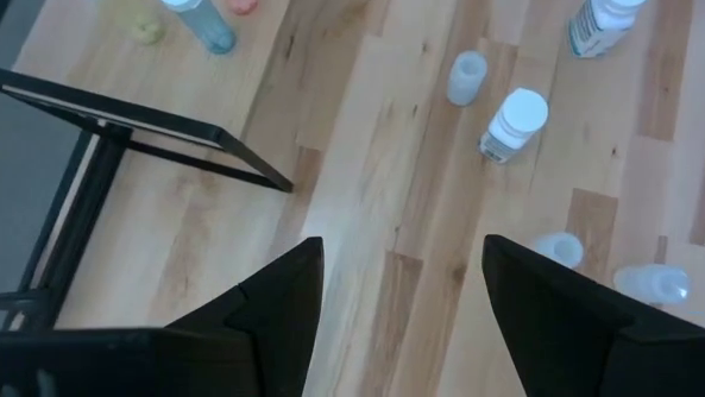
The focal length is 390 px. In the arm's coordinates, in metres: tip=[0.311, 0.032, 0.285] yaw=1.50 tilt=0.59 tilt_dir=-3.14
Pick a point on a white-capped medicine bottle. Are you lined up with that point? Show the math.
White-capped medicine bottle: pixel (603, 21)
Spot straight below the gripper: (392, 275)
Error right in the picture ~ 0.209 m
Error up in the picture ~ 0.238 m
Picture right, in the arm's axes = (cos(yaw), sin(yaw)) = (cos(1.50), sin(1.50)) = (0.071, 0.997)
Picture up, in the arm's axes = (-sin(yaw), cos(yaw)) = (-0.997, 0.071)
Move = error right * picture right + error up * picture up = 0.209 * (0.071, 0.997) + 0.238 * (-0.997, 0.071) = (-0.222, 0.225) m
New position = tip + move = (0.311, 0.032) + (-0.222, 0.225) = (0.089, 0.257) m
Distance to move = sqrt((-0.222)**2 + 0.225**2) = 0.316 m
Lined up (within 0.02 m)? 0.316 >= 0.02, so no
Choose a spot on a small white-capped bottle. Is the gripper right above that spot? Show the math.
Small white-capped bottle: pixel (467, 74)
Spot straight below the gripper: (392, 275)
Error right in the picture ~ 0.075 m
Error up in the picture ~ 0.187 m
Picture right, in the arm's axes = (cos(yaw), sin(yaw)) = (cos(1.50), sin(1.50)) = (0.071, 0.997)
Picture up, in the arm's axes = (-sin(yaw), cos(yaw)) = (-0.997, 0.071)
Move = error right * picture right + error up * picture up = 0.075 * (0.071, 0.997) + 0.187 * (-0.997, 0.071) = (-0.181, 0.088) m
New position = tip + move = (0.311, 0.032) + (-0.181, 0.088) = (0.130, 0.120) m
Distance to move = sqrt((-0.181)**2 + 0.088**2) = 0.201 m
Lined up (within 0.02 m)? 0.201 >= 0.02, so no
